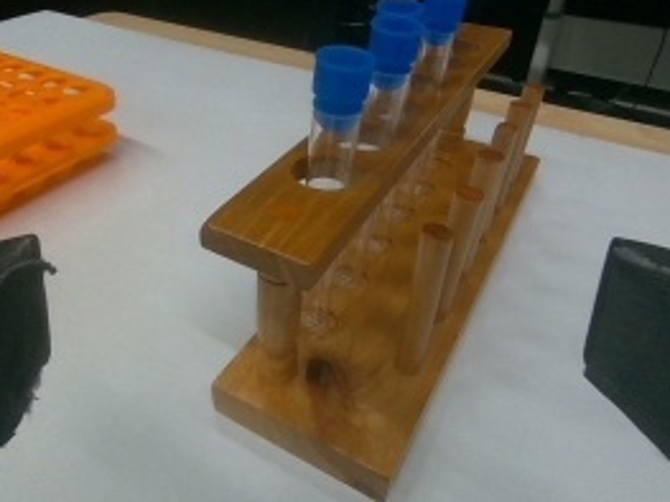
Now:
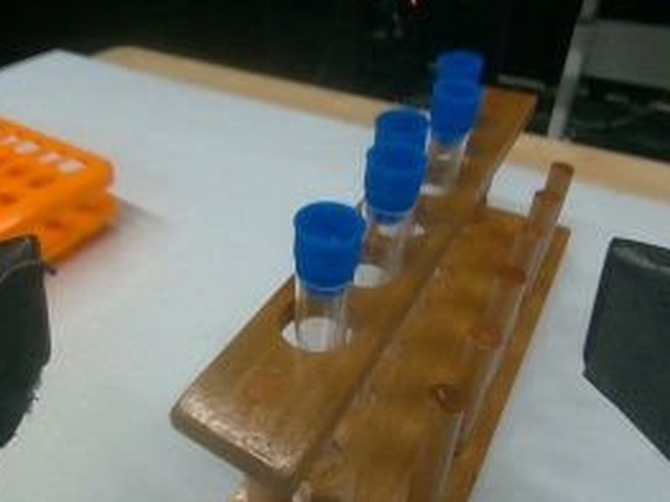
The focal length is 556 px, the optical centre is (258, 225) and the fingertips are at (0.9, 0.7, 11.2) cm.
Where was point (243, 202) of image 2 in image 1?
[236, 137]
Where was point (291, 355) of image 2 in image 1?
[304, 192]
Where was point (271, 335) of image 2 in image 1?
[285, 178]
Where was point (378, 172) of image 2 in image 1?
[383, 33]
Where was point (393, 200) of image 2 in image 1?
[393, 60]
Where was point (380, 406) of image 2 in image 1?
[371, 286]
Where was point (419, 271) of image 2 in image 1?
[410, 142]
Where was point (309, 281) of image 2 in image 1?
[325, 110]
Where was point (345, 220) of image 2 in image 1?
[359, 54]
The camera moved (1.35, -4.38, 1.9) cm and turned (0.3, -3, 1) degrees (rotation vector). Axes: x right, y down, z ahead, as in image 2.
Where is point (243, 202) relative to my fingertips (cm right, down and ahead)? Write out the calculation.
In image 1: (236, 137)
Lens distortion: small
Corrected for the turn = (236, 137) rotated by (-0.3, 3, -1) degrees = (264, 140)
Disparity in y = 140 - 202 = -62 px
Pixels from centre = 140 - 225 = -85 px
Depth = (focal length * move down - pixels from centre * move ahead) / disparity = (556 * (-4.38) - (-85) * 1.9) / (-62) = (-2435.28 - (-161.5)) / (-62) = -2273.78 / (-62) = 36.7 cm
Right of the camera = (x - centre x) * depth / focal length = (243 - 258) * 36.7 / 556 = -1.0 cm
Down from the camera = (y - centre y) * depth / focal length = (202 - 225) * 36.7 / 556 = -1.5 cm
Offset = (right, down, depth) - fingertips = (-1.0, -1.5, 36.7) - (0.9, 0.7, 11.2) = (-1.9, -2.2, 25.5) cm
If I closed now, would that point be between the fingertips? no
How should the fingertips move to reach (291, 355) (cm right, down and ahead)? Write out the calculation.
In image 1: (304, 192)
Lens distortion: small
Corrected for the turn = (304, 192) rotated by (-0.3, 3, -1) degrees = (333, 194)
Disparity in y = 194 - 355 = -161 px
Pixels from centre = 194 - 225 = -31 px
Depth = (focal length * move down - pixels from centre * move ahead) / disparity = (556 * (-4.38) - (-31) * 1.9) / (-161) = (-2435.28 - (-58.9)) / (-161) = -2376.38 / (-161) = 14.8 cm
Right of the camera = (x - centre x) * depth / focal length = (291 - 258) * 14.8 / 556 = 0.9 cm
Down from the camera = (y - centre y) * depth / focal length = (355 - 225) * 14.8 / 556 = 3.5 cm
Offset = (right, down, depth) - fingertips = (0.9, 3.5, 14.8) - (0.9, 0.7, 11.2) = (0.0, 2.8, 3.6) cm
If I closed now, would that point be between the fingertips? no
